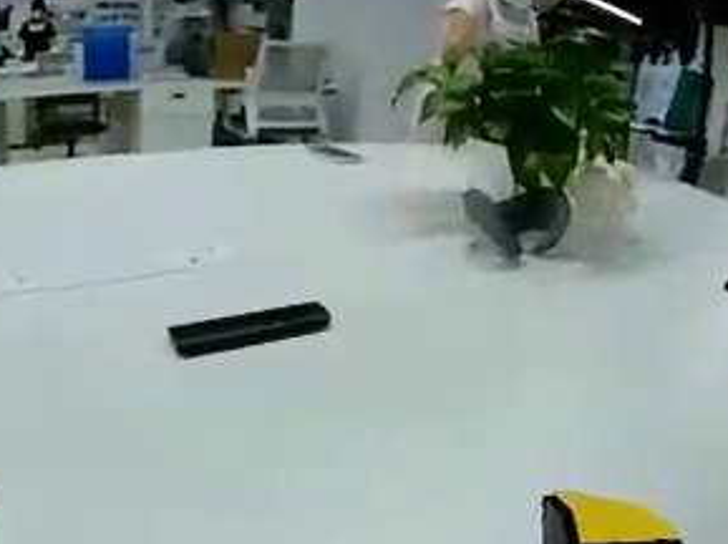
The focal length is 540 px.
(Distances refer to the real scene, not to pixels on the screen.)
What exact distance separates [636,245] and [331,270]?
1.760 ft

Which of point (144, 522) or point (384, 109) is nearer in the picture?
point (144, 522)

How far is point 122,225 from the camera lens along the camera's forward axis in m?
0.676

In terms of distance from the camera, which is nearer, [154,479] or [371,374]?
[154,479]

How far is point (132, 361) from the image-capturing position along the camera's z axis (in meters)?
0.409

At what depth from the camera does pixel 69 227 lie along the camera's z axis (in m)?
0.647

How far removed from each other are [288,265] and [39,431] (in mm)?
357

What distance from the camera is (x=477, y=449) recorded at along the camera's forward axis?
37.1 cm

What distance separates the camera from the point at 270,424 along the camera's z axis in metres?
0.370

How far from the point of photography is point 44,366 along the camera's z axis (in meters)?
0.378

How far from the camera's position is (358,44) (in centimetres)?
285.6

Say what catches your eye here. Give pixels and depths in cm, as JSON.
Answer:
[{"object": "potted plant", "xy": [540, 124], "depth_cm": 72.5}, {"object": "remote control", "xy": [250, 328], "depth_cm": 46.6}, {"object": "white table", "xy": [195, 464], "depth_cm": 32.1}]

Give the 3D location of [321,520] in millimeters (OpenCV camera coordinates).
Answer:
(-21, 150, 297)

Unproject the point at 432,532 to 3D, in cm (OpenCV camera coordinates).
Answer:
(4.6, 15.8, 29.7)

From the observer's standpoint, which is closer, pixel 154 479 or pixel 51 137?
pixel 154 479

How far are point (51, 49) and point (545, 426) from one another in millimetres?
5083

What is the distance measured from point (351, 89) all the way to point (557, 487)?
9.546ft

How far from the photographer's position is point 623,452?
1.217ft
